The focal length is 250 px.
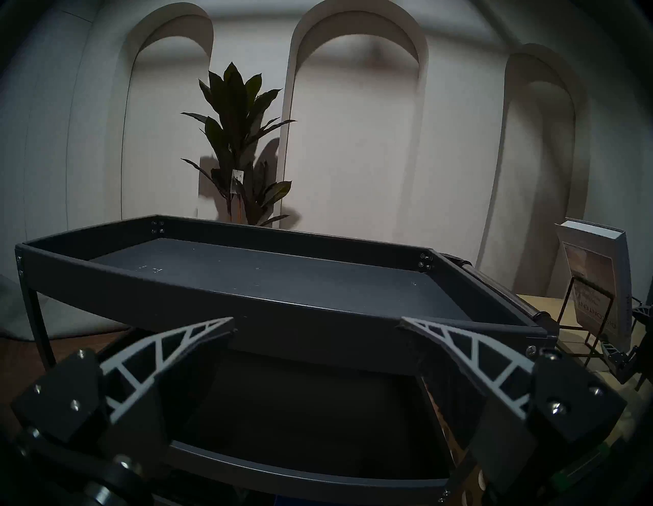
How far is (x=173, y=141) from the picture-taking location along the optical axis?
5.366ft

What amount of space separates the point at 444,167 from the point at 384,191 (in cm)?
39.6

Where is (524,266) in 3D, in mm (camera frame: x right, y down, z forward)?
(1493, 107, 1650)

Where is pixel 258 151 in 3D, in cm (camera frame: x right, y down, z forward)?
(-37.8, -59.2, 142.7)

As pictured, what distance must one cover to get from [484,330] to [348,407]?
0.37 meters

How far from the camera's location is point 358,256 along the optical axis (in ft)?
1.80

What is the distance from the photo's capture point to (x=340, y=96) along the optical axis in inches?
59.30

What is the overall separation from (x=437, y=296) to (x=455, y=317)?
7.8 centimetres

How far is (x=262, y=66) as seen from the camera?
4.324 ft

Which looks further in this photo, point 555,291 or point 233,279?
point 555,291

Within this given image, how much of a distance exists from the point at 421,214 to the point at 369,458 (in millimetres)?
1331

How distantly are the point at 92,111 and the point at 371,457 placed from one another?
2.47 m

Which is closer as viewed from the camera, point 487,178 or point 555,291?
point 487,178

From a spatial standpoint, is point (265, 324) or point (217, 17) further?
point (217, 17)

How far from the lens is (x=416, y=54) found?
4.614 ft

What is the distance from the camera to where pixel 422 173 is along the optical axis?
1.40 m

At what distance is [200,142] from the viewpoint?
63.94 inches

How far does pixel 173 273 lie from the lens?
388 millimetres

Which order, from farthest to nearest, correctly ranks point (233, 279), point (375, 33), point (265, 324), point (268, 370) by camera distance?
point (375, 33) > point (268, 370) > point (233, 279) > point (265, 324)

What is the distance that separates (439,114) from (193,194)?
168.7 centimetres

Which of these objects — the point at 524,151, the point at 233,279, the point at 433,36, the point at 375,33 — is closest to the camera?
the point at 233,279

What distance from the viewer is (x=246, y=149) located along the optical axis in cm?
142.5

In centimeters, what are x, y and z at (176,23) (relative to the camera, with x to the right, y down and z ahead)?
(-107.9, -169.3, 142.6)
